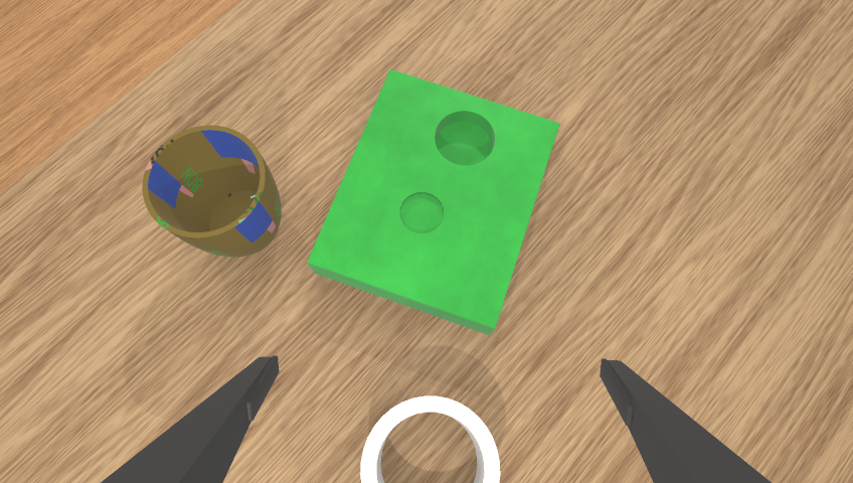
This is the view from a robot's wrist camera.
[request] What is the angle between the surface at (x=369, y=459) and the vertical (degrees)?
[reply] 90
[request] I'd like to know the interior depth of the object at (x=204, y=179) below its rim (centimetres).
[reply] 9
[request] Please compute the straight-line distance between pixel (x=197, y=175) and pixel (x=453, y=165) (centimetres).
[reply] 21
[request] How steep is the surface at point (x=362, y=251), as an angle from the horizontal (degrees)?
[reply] 0
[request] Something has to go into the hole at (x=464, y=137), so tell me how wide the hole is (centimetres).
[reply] 5
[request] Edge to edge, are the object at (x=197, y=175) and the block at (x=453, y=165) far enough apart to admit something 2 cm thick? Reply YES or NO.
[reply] YES
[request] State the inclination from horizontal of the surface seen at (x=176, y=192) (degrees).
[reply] 86
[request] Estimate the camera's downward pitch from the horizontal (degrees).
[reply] 73
